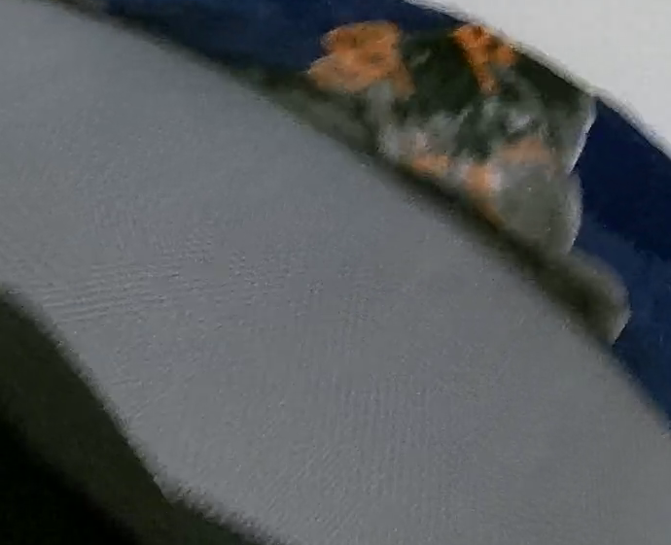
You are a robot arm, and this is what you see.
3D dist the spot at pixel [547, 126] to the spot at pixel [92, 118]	310 mm
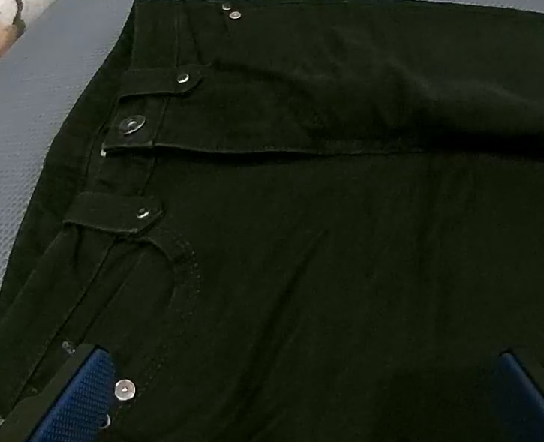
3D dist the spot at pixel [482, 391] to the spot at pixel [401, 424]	39 mm
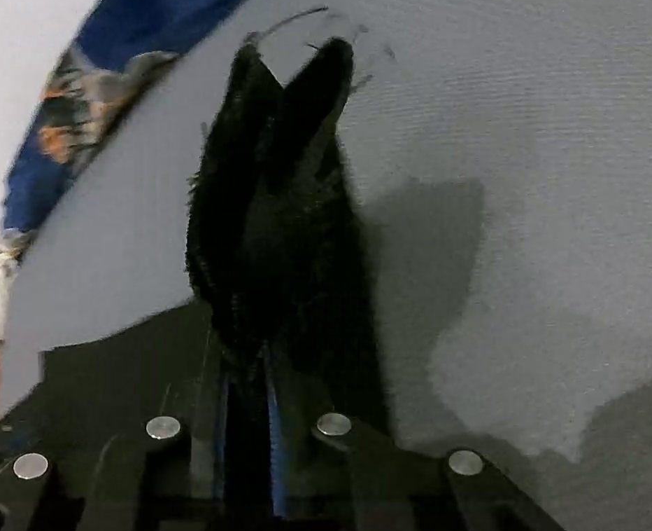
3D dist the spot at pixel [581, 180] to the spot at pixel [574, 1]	96 mm
